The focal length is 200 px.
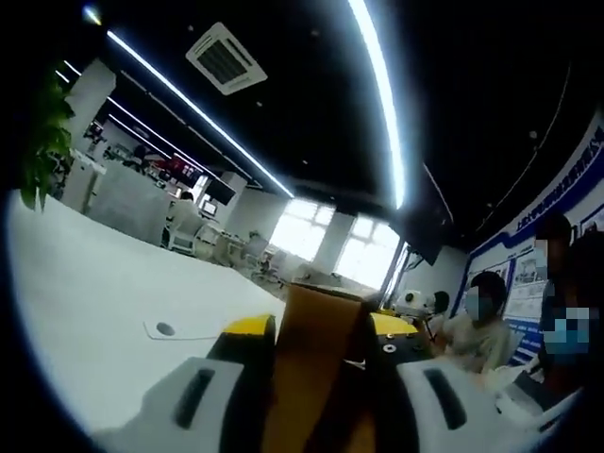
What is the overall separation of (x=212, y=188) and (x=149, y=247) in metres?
2.712

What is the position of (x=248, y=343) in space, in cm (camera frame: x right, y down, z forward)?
(-3.3, 5.5, 8.1)

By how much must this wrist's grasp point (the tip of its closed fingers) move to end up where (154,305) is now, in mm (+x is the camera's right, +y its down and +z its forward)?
(-361, 119, 188)

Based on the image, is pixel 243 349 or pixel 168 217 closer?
pixel 243 349

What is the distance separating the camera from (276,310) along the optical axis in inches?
30.12

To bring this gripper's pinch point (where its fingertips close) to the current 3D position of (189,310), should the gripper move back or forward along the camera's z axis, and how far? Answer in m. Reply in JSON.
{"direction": "forward", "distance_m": 0.272}

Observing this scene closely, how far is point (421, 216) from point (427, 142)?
5.417 ft

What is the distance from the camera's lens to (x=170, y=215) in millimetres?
2042

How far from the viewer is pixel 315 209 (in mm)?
5344

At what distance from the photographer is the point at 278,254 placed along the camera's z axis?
14.360 ft

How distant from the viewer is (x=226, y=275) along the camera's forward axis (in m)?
0.910

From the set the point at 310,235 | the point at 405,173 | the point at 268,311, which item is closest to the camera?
the point at 268,311

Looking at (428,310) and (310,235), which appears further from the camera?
(310,235)

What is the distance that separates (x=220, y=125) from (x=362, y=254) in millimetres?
4068

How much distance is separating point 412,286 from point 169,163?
500.5 centimetres

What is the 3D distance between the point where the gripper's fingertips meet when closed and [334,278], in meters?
4.328

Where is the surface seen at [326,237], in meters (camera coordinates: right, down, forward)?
(0.239, 0.190, 4.925)

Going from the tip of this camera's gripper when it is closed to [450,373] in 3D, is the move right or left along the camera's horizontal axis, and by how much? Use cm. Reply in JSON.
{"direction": "right", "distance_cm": 5.1}

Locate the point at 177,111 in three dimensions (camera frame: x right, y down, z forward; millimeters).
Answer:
(-3031, -2577, 3000)

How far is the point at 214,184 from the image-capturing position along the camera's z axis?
117.41 inches

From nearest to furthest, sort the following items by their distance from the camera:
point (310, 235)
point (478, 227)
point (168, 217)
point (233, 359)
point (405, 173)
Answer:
point (233, 359), point (168, 217), point (405, 173), point (478, 227), point (310, 235)

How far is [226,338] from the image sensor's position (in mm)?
82

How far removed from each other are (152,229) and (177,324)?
29.31 inches

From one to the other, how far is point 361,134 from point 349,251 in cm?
284.4

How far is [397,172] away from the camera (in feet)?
8.179

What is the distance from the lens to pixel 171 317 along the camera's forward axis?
0.318m

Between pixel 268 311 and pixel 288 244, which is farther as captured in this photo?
pixel 288 244
